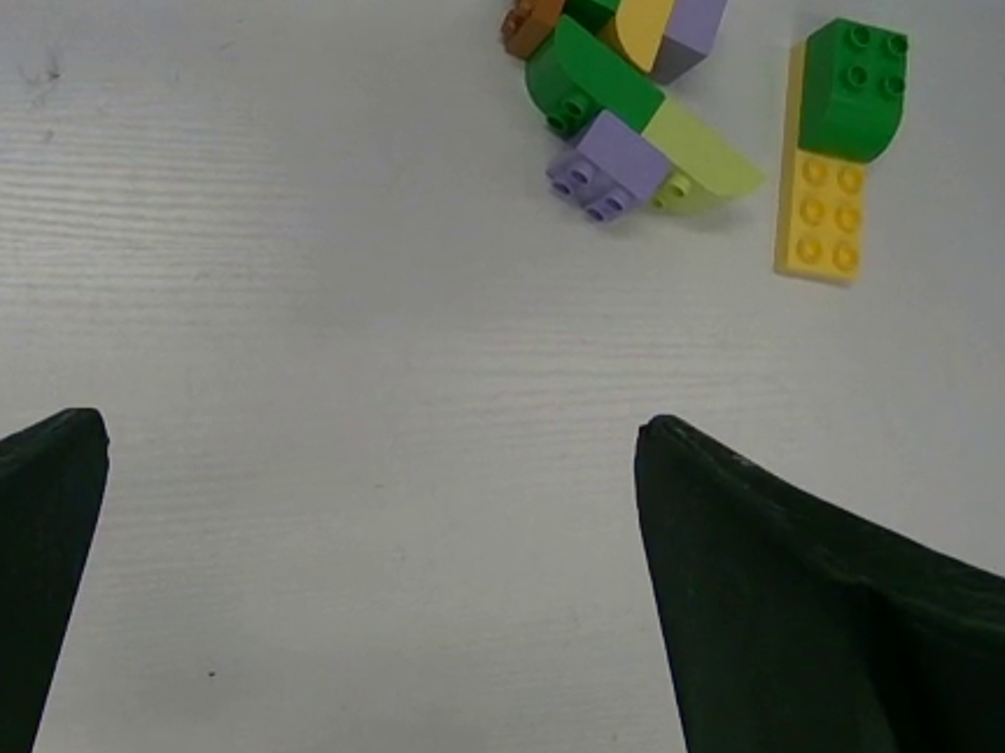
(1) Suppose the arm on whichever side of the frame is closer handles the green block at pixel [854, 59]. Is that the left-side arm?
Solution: no
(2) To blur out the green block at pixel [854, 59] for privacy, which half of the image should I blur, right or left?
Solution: right
